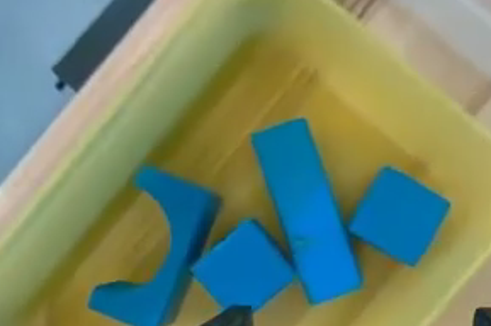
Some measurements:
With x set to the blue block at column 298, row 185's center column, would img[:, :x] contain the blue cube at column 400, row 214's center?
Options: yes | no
no
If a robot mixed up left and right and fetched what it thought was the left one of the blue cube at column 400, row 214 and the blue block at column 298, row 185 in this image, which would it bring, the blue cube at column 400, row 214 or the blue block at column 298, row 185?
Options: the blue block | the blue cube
the blue cube
